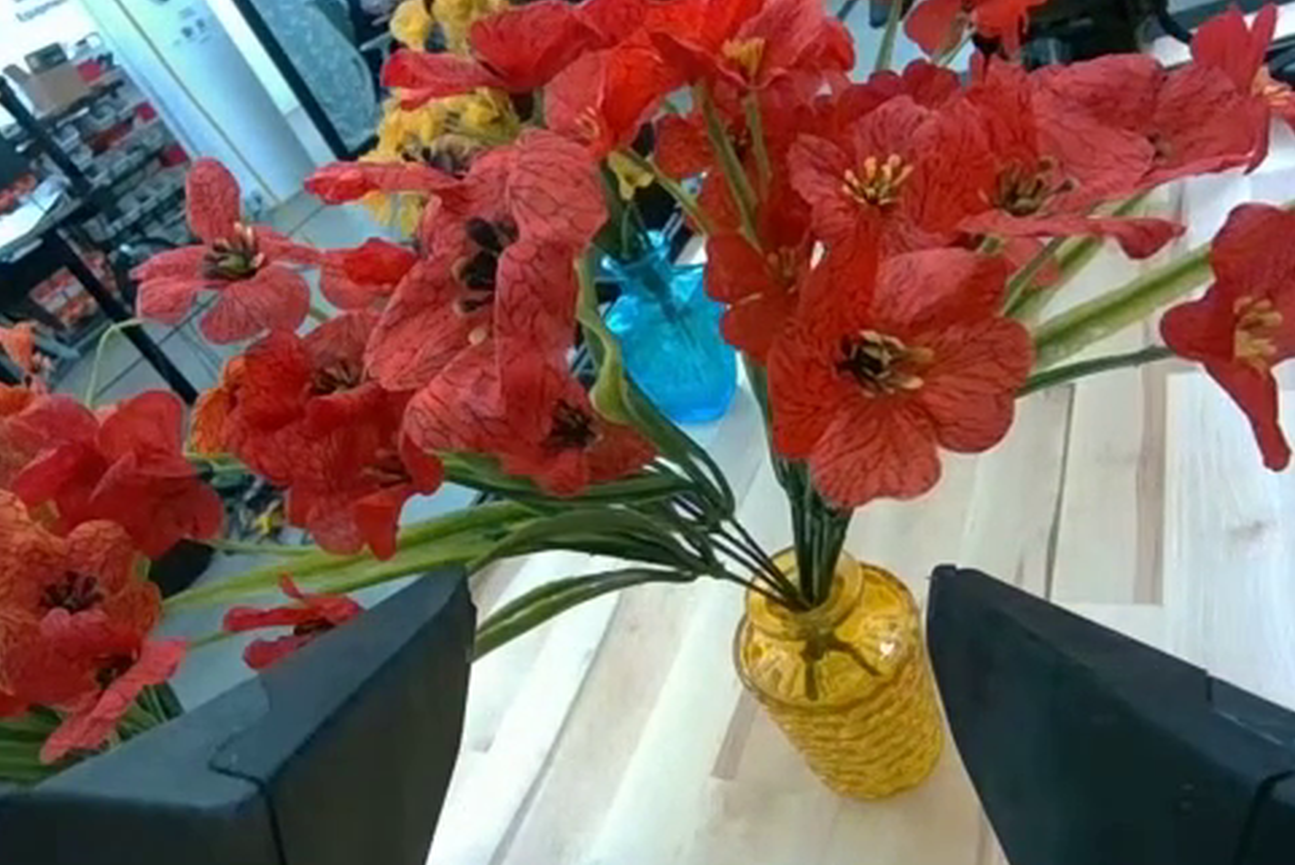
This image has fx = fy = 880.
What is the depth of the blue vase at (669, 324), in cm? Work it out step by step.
Real size ≈ 12.5 cm
Edge pixels: (638, 254), (711, 419)
Size in pixels = √((711 - 638)² + (419 - 254)²) = 180 px
Depth = focal length × real size / size in pixels = 880 × 12.5 / 180 = 61.1 cm
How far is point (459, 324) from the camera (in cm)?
9.9
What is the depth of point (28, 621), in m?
0.16
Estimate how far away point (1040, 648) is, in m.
0.08
